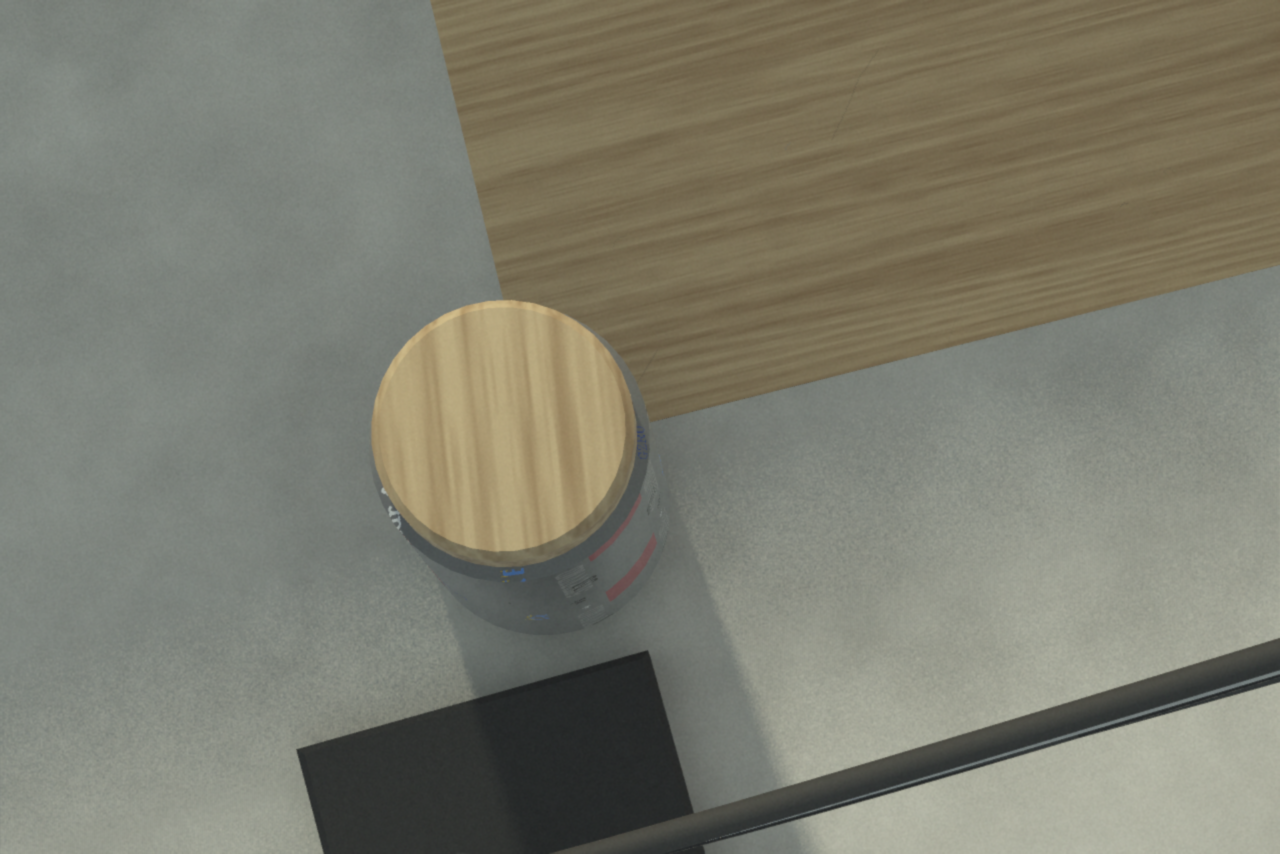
Input: does the jar near [521, 466] sit further than 79 inches away from the lens
(A) No
(B) Yes
Output: A
Input: the depth at the spot at pixel [1153, 723]?
(A) 21.0 inches
(B) 80.2 inches
(C) 41.0 inches
Output: C
Input: distance camera the spot at pixel [454, 721]
(A) 19.4 inches
(B) 40.8 inches
(C) 9.2 inches
Output: B
Input: Say the depth of the spot at pixel [634, 371].
(A) 10.8 inches
(B) 41.8 inches
(C) 5.5 inches
(D) 21.2 inches
Output: B
Input: Let me know the depth of the spot at pixel [828, 501].
(A) 73.6 inches
(B) 41.5 inches
Output: B
Input: Could you estimate how far the spot at pixel [604, 486] is from the camera?
(A) 35.9 inches
(B) 16.8 inches
(C) 7.8 inches
Output: A
Input: Determine whether the spot at pixel [646, 746] is located at a distance greater than 21 inches from the camera.
(A) No
(B) Yes
Output: B
Input: How far is it from the jar near [521, 466] over to the spot at pixel [634, 371]?
(A) 6.0 inches
(B) 11.9 inches
Output: A
